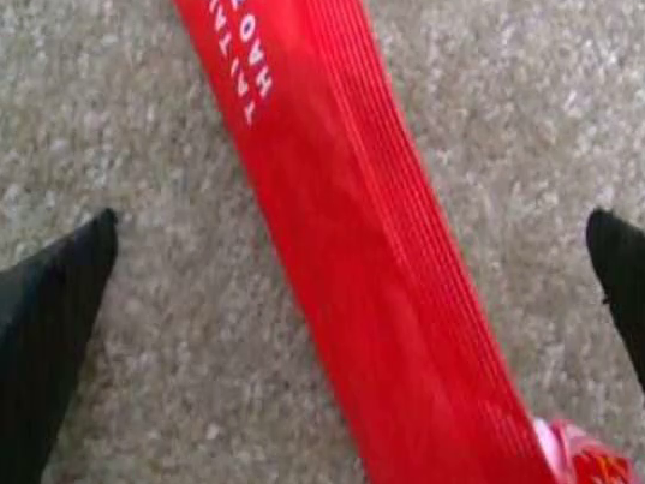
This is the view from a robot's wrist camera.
In terms of distance to the camera, which is greater: pixel (584,310) or pixel (192,222)?
Pixel (584,310)
In terms of distance to the camera, which is greater: pixel (557,165) or pixel (204,202)?
Pixel (557,165)
In terms of distance to the camera, which is greater: pixel (643,311) or pixel (198,3)?
Pixel (198,3)
Determine whether pixel (4,250) is located at a distance greater than 150 mm from the camera.
No
From pixel (4,250), how far is pixel (192,222)?
Approx. 39 mm
Can you estimate how far pixel (198,3) is from pixel (204,202)?
Approx. 34 mm
How far off is pixel (643,311) from pixel (584,310)?
Approx. 45 mm
